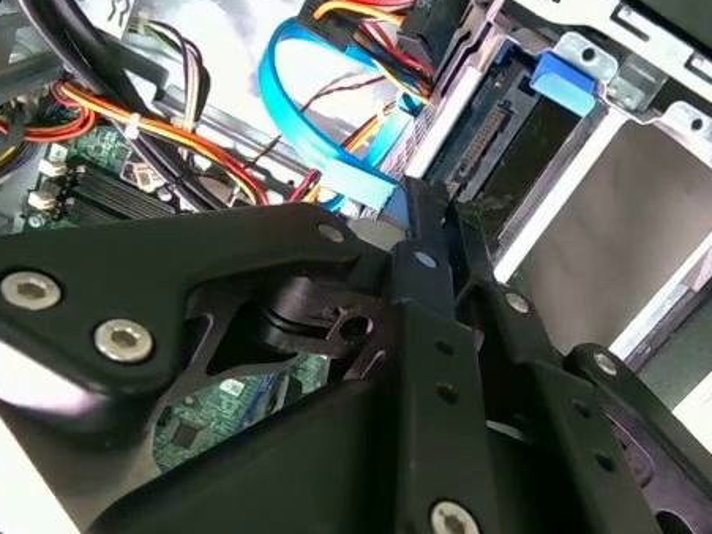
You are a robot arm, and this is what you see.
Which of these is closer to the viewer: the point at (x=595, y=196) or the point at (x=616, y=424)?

The point at (x=616, y=424)

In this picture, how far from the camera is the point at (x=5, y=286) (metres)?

0.070m

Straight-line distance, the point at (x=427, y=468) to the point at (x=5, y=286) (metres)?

0.051m

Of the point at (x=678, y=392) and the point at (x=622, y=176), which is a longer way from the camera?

The point at (x=622, y=176)

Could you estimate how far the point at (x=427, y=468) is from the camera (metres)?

0.069m

